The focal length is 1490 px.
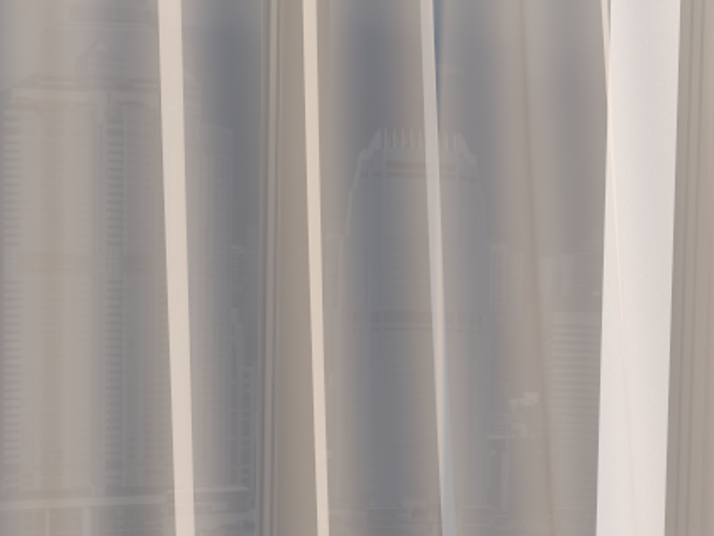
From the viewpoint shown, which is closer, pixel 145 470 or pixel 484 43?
pixel 145 470

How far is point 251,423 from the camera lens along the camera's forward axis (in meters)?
1.76

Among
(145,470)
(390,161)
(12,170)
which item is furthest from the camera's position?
(390,161)

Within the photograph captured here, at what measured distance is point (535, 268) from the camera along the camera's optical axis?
2013 millimetres

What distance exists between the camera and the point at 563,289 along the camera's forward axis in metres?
2.08

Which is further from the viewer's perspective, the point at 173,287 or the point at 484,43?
the point at 484,43

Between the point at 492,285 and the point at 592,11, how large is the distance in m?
0.40

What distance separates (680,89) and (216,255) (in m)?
0.79

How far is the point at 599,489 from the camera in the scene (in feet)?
7.00

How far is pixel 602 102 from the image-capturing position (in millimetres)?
2037

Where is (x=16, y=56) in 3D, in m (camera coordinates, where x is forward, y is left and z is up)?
(1.53, 0.33, 0.21)

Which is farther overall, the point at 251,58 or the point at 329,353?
the point at 329,353

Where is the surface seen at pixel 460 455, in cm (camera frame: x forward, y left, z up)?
(202, -14, -25)

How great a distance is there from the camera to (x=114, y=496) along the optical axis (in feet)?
5.44

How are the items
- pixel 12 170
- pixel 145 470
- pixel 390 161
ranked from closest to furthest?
pixel 12 170 → pixel 145 470 → pixel 390 161

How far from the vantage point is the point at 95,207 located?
5.32 ft

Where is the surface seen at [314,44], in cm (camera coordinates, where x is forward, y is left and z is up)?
(171, 5, 25)

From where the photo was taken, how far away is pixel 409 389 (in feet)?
6.10

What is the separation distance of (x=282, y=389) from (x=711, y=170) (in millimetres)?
850

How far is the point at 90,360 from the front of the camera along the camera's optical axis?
1.64m

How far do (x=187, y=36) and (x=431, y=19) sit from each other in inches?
11.7

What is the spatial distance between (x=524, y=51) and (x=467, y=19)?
0.35 feet

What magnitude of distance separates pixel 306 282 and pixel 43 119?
35cm
